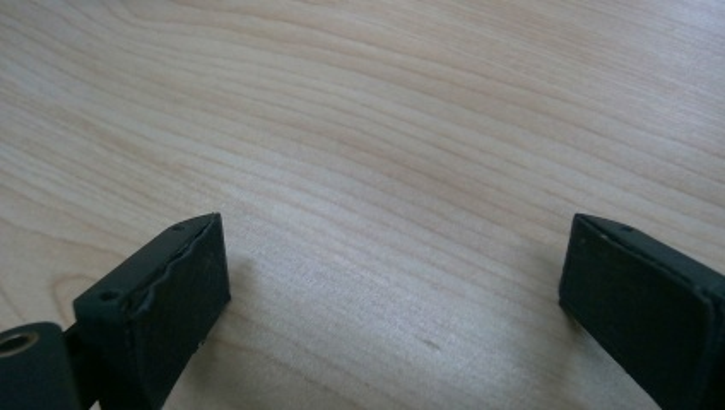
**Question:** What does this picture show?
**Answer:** It shows an open black gripper over an empty, light-coloured wood-grain surface.

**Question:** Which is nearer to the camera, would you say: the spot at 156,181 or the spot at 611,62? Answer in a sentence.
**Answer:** The spot at 156,181 is nearer the lens.

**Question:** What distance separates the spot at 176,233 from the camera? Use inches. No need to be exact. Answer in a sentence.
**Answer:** I'd estimate 3 inches.

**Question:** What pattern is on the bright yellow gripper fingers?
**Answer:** The fingers are black, not yellow, and look plain.

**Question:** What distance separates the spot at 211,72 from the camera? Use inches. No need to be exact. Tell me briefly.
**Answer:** Looks like 5 inches.

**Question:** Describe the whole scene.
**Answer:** Two dark gripper fingers reach in from the lower left and lower right, with a wide gap between them. Below them is a pale wooden surface with a visible wavy grain. Nothing is resting on the surface or held in the gripper.

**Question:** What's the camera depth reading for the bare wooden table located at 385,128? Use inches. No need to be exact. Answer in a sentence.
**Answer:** The depth is 5 inches.

